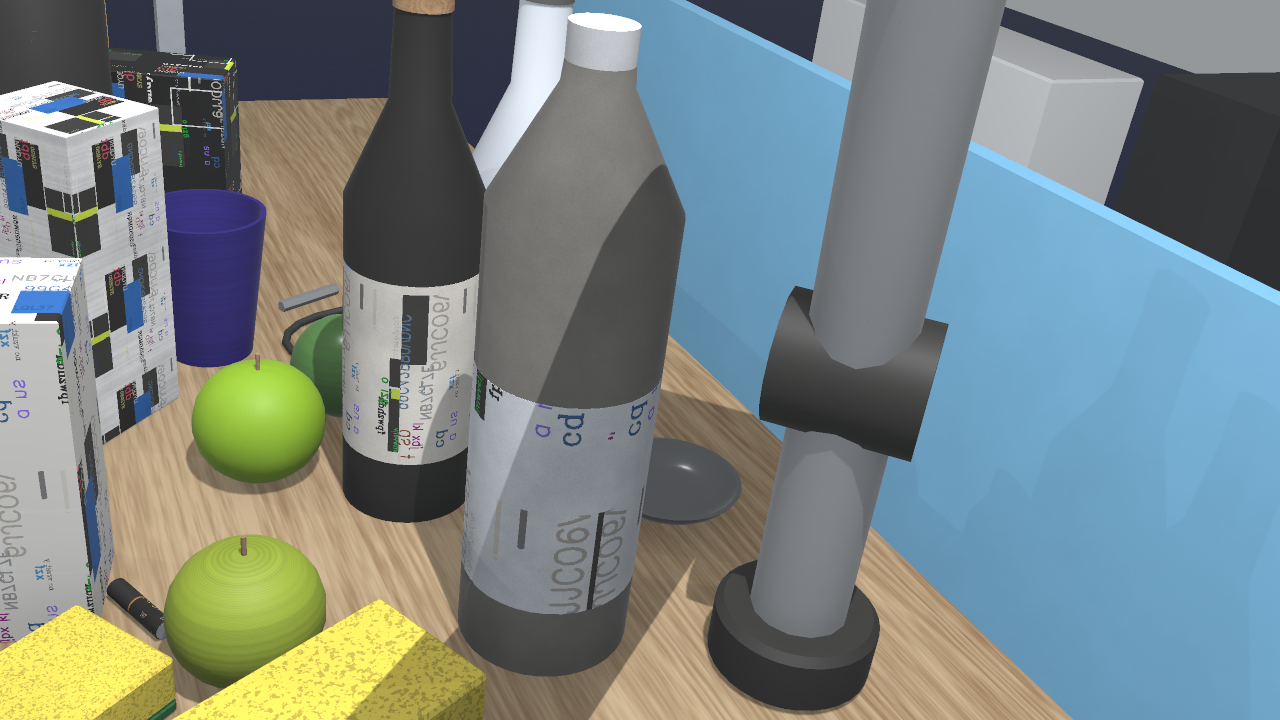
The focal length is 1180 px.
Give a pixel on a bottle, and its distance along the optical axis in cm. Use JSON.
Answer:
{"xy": [568, 365], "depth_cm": 50.1}

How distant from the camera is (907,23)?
41.8cm

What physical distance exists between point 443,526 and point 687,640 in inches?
6.27

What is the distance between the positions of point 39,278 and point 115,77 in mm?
329

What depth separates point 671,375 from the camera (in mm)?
874

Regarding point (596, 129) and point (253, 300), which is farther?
point (253, 300)

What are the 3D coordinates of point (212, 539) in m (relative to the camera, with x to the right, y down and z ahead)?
(-0.234, 0.098, 0.646)

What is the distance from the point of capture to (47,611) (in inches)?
21.96

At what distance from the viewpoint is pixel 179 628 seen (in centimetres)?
52.2

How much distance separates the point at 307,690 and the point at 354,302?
0.688 ft

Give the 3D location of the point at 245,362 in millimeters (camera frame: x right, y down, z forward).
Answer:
(-229, 1, 684)

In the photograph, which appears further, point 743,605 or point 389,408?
point 389,408

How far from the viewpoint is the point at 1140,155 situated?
2.012m

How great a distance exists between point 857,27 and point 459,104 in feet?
5.776

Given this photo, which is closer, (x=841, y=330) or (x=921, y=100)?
(x=921, y=100)

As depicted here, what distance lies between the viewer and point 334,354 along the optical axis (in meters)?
0.729

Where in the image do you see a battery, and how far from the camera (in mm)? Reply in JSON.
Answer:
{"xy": [137, 606], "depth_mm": 579}

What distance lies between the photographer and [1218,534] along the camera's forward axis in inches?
28.82

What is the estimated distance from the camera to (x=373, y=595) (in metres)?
0.622
